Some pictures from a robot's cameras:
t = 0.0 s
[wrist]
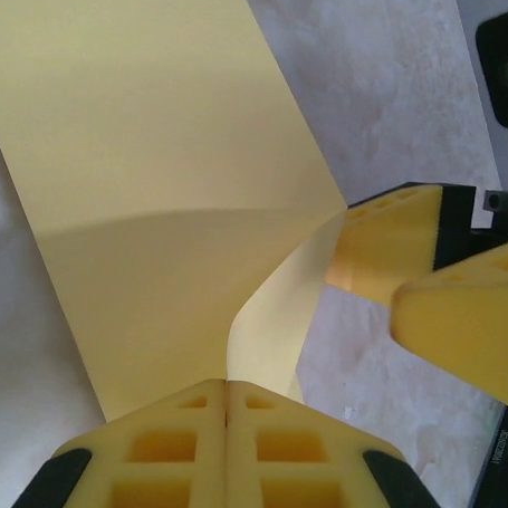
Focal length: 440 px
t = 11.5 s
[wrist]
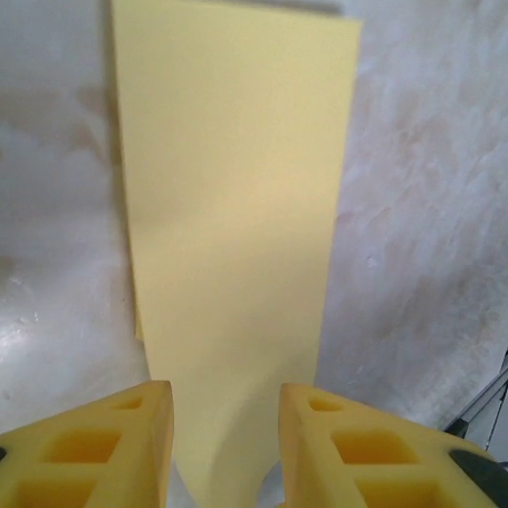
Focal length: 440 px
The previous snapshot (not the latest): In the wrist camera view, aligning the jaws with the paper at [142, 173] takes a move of 0.03 meters left and 0.03 meters up.
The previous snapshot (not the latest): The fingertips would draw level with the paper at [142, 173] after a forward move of 0.08 meters.
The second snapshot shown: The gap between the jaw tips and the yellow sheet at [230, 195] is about 0.07 meters.
